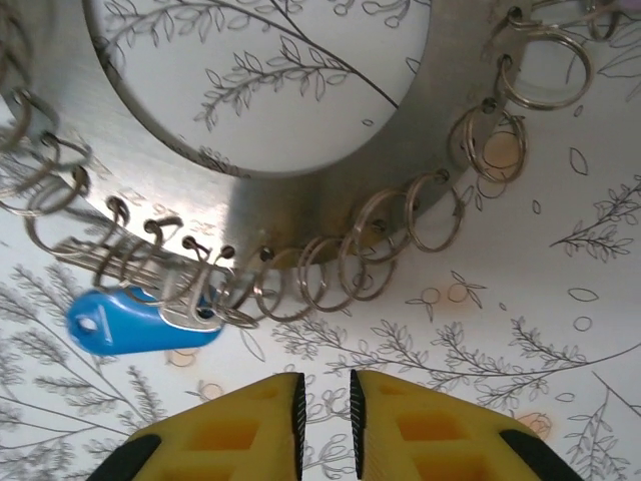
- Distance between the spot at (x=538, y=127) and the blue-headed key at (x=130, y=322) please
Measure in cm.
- 13.6 centimeters
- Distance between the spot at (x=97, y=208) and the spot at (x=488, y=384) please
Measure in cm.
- 14.1 centimeters
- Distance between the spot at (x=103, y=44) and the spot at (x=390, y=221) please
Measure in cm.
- 9.1 centimeters
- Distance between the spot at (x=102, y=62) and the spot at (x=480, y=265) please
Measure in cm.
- 12.4 centimeters
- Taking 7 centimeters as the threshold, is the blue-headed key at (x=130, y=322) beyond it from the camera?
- Yes
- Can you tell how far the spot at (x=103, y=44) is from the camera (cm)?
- 10.0 centimeters
